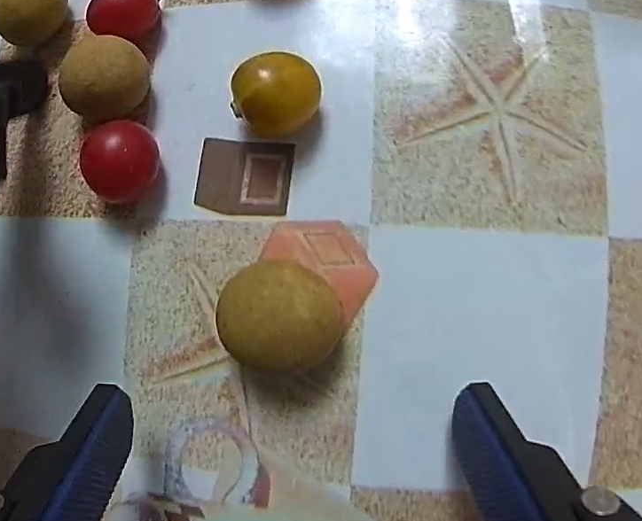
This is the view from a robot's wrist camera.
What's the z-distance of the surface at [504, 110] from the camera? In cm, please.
Approximately 13.4 cm.

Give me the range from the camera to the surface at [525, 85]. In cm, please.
The surface at [525, 85] sits about 13.4 cm away.

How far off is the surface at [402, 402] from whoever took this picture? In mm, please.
That's 131 mm.

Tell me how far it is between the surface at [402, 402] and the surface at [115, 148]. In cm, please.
9.5 cm

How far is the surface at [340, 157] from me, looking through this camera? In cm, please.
Close to 13.8 cm.

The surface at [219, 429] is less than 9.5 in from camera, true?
yep

